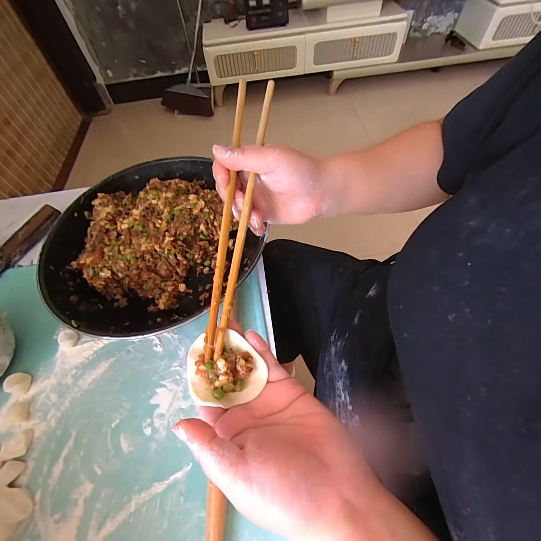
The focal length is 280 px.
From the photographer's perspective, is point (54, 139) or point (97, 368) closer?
point (97, 368)

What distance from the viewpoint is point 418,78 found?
186.8 centimetres

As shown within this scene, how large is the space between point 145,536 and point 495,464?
1.084 feet

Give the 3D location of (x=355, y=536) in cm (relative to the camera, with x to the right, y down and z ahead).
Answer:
(4.4, 13.8, 14.3)

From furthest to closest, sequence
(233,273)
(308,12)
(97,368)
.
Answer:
1. (308,12)
2. (97,368)
3. (233,273)

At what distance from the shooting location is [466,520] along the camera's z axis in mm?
138

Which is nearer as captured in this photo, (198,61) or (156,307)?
(156,307)

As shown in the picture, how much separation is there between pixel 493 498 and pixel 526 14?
8.253 feet

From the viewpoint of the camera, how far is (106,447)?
0.325 meters

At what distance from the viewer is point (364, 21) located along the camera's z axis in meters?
1.557

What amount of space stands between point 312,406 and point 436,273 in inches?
4.90

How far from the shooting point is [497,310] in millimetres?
150

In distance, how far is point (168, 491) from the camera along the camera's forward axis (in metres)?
0.300

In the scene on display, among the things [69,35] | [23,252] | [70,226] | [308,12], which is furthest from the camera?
[69,35]

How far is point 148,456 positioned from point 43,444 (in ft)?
0.437

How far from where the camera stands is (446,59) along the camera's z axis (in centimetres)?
174.5

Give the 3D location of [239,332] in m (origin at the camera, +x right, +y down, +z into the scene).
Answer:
(-0.024, 0.048, 0.216)

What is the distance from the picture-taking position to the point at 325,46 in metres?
1.611

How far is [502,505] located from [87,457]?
39.0cm

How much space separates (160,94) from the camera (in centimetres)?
200.8

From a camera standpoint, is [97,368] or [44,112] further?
[44,112]

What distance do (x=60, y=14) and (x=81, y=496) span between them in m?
2.385

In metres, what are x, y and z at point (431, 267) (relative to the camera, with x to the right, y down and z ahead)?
(0.111, -0.002, 0.190)
